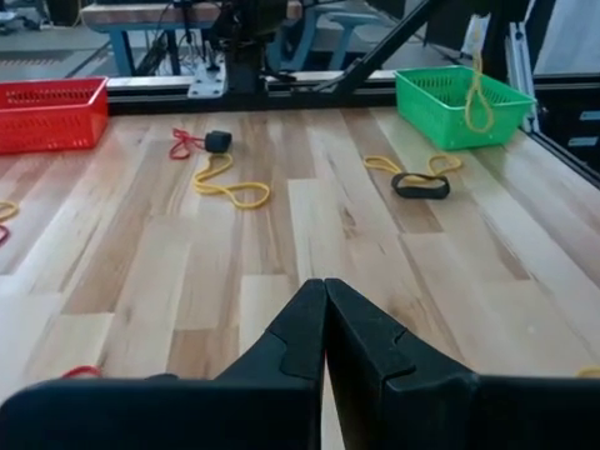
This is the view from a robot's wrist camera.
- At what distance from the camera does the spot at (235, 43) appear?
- about 537 mm
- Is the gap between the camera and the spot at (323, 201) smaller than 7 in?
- no
